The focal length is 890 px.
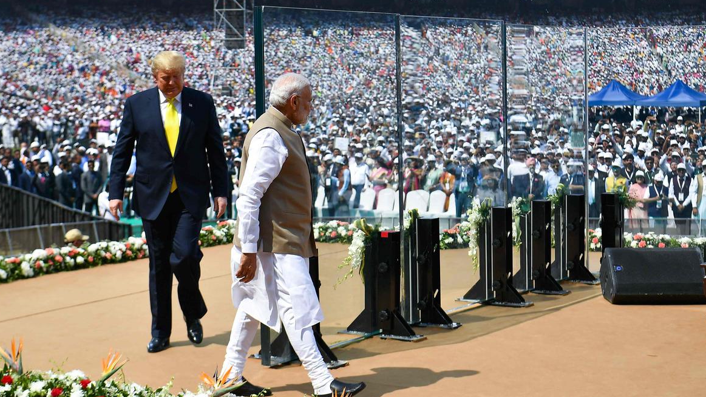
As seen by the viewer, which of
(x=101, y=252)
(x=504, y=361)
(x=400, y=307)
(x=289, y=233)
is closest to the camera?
(x=289, y=233)

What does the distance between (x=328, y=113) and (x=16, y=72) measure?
2122 centimetres

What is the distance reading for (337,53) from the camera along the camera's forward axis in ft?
16.9

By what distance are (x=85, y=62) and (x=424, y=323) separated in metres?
21.9

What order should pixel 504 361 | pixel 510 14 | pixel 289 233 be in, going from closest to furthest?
pixel 289 233
pixel 504 361
pixel 510 14

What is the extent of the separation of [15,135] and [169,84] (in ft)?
48.7

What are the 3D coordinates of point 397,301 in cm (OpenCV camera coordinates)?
(26, 60, 516)

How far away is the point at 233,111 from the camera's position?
18.7 m

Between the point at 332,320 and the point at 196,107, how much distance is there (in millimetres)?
1394

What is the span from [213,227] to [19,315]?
13.8 feet

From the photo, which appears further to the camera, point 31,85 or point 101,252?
point 31,85

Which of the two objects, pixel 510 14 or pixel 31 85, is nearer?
pixel 31 85

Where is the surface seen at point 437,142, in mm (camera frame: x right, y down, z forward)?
(560, -369, 5939)

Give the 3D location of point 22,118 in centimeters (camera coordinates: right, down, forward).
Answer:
(-701, -171, 1886)

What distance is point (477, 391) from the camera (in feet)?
12.9

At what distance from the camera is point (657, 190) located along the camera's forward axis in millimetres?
9028

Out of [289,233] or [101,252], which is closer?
[289,233]

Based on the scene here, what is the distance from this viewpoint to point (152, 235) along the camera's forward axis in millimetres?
4729

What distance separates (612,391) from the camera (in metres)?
3.94

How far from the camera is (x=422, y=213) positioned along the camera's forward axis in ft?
18.5

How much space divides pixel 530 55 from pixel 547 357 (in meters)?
2.94

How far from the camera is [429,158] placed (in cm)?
587

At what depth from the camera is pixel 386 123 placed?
17.6 feet
